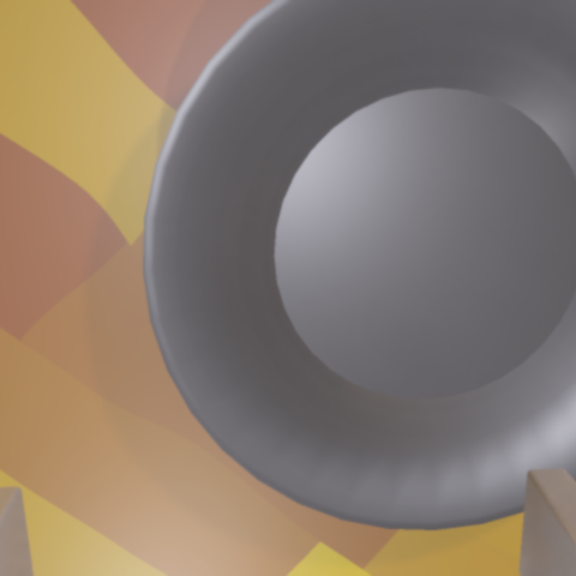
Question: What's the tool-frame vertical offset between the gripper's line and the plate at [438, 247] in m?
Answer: 0.026 m up.

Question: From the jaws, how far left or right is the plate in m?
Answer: 0.049 m right.

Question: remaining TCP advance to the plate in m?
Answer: 0.100 m.

